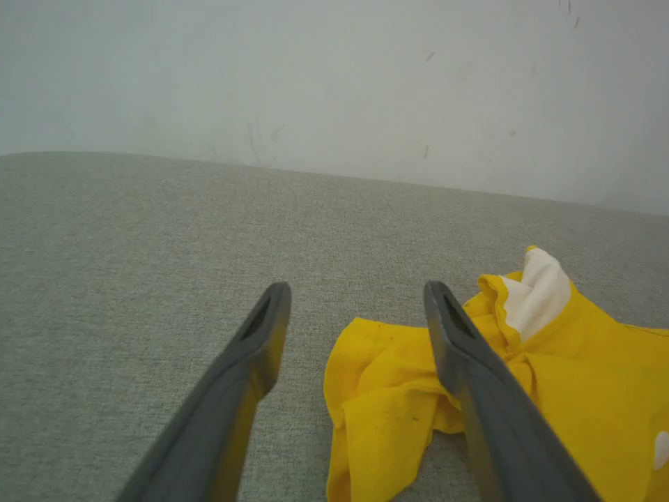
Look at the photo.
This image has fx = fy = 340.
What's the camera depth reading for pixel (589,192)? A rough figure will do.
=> 0.55 m
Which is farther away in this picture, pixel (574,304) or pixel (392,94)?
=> Pixel (392,94)
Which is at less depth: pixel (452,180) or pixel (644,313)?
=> Pixel (644,313)
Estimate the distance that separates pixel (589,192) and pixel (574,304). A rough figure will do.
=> 0.50 m
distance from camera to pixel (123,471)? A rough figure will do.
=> 0.15 m
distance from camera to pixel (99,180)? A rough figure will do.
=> 0.34 m
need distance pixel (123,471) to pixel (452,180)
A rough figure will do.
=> 0.53 m
